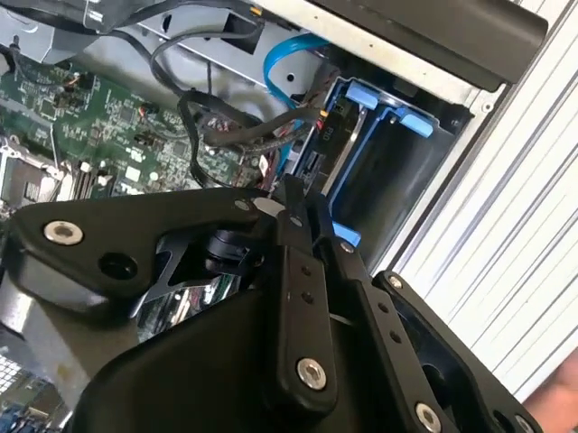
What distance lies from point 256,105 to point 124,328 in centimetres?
29.7

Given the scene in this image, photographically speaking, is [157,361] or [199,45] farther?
[199,45]

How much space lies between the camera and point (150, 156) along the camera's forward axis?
35.3cm

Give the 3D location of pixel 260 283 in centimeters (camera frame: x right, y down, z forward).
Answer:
(-0.7, 1.9, 9.8)

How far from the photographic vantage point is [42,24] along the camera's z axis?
0.793ft

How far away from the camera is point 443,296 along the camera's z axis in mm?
379

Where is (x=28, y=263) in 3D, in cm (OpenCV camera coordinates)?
(-4.7, 0.9, 6.4)

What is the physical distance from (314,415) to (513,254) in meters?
0.37

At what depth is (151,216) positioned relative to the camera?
3.48 inches

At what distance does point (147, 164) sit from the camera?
35.6cm

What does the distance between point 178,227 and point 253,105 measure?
26.9 centimetres

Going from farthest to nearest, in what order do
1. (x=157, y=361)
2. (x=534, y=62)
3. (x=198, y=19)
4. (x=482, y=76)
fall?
(x=534, y=62) → (x=198, y=19) → (x=482, y=76) → (x=157, y=361)

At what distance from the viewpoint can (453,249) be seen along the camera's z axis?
0.36 meters

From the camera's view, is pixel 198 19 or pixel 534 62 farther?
pixel 534 62

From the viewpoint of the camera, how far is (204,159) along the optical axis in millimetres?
348

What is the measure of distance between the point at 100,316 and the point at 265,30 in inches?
8.56

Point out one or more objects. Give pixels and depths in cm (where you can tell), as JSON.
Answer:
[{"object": "black connector", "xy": [330, 135], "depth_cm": 19.9}, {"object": "blue data cable", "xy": [282, 54]}]

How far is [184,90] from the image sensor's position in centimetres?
34.2
